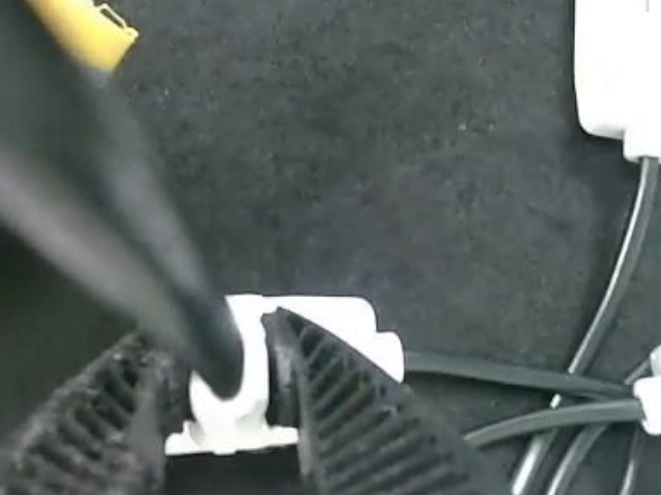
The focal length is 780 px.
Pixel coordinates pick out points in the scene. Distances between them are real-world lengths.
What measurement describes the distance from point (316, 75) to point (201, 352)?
0.343 feet

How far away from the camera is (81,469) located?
92 mm

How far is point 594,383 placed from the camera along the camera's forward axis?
19.7 centimetres

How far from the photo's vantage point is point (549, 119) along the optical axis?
207mm

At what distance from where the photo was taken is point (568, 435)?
0.20m

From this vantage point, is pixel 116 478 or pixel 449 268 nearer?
pixel 116 478

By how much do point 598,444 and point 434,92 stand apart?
0.10 m

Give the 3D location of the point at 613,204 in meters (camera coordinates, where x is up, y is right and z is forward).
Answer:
(0.011, 0.073, 0.208)

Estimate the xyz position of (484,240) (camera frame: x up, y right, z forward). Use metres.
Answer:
(0.002, 0.038, 0.198)

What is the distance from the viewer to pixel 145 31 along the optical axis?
7.23 inches

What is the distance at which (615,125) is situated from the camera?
0.662ft

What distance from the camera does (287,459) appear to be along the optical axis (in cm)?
17.8

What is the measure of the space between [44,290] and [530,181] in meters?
0.12

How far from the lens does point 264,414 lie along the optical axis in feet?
0.42

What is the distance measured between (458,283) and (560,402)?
1.50 inches

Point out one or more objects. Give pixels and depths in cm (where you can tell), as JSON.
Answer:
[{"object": "small white plug", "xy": [346, 314]}, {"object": "outlet socket", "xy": [648, 33], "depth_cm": 19.6}]

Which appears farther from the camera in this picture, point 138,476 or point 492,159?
point 492,159
